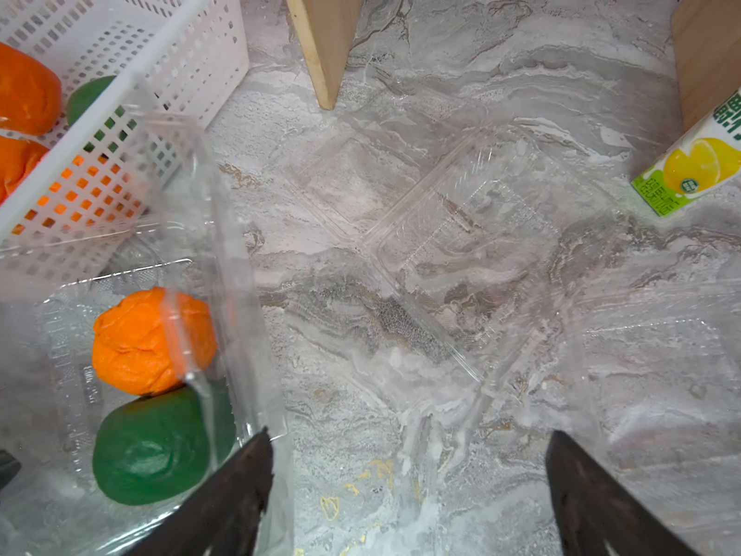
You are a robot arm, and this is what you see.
### To land on the green fruit at (152,445), should the white basket at (174,45) move up or down on screen?
down

### Which direction in the image, down or up, should the green fruit at (152,445) be moved toward the white lemon-printed carton at (730,128)?
up

### Toward which side of the frame must the white basket at (174,45) be moved to get to the white lemon-printed carton at (730,128)? Say left or right.
right

### Could you check if the white lemon-printed carton at (730,128) is to the left or right of the green fruit at (152,445) in this image?
right

